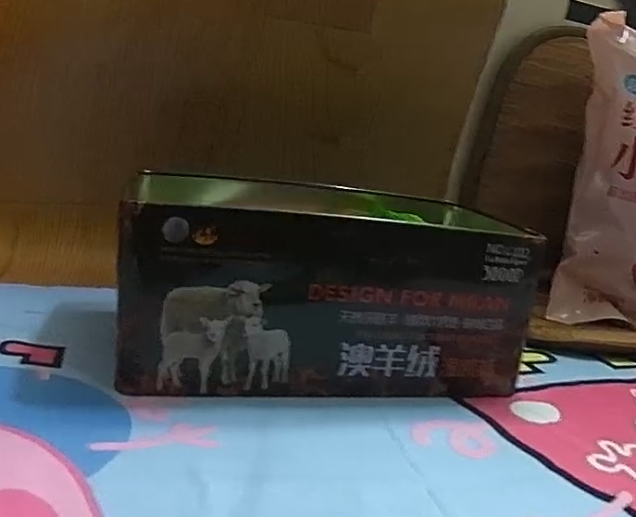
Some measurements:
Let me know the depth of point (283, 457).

25.9 cm

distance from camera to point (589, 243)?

47.6 cm

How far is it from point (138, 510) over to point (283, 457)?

6.6 cm

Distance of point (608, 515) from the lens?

23.5 cm

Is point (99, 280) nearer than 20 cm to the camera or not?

no

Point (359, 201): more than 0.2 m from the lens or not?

yes

